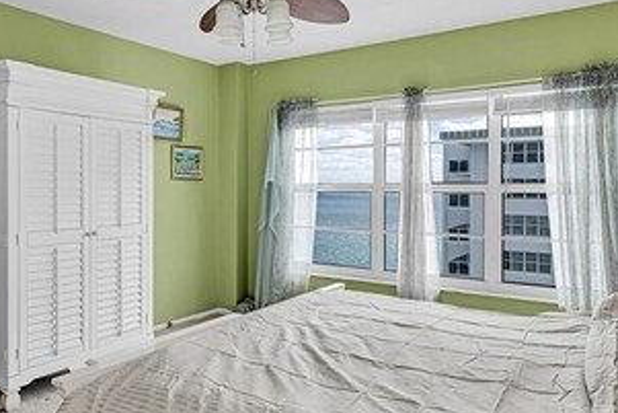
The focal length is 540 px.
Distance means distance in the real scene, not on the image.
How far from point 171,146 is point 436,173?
2349 mm

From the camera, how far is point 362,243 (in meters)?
5.00

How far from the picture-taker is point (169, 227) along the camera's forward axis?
490 centimetres

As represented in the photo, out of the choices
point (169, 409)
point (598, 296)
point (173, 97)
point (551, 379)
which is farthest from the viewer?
point (173, 97)

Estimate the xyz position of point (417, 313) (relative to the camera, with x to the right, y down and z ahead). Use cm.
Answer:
(53, 55, 289)

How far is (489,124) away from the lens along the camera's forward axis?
4.44 meters

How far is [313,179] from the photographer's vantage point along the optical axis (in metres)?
5.11

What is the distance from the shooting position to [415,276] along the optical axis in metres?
4.56

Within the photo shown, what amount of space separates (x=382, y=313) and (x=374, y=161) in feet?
7.43

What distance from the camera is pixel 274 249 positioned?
5155 millimetres

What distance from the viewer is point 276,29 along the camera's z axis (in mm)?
2330

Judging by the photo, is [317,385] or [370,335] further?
[370,335]

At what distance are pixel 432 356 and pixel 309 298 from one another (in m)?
1.04

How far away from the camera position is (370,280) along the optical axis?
4915mm

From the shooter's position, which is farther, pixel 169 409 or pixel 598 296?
pixel 598 296

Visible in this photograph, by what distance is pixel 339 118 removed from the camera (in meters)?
5.00

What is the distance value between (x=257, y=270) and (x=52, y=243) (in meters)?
2.28

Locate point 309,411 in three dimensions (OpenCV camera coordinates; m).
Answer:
(-0.01, 0.60, 1.62)

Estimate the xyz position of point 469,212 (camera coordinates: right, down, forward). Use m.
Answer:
(1.25, 0.05, 4.57)

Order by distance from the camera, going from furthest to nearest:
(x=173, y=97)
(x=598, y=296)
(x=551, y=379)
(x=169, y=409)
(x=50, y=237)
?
(x=173, y=97) → (x=598, y=296) → (x=50, y=237) → (x=551, y=379) → (x=169, y=409)

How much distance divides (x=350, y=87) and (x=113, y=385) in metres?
3.68

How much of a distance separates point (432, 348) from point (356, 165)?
2.87 meters
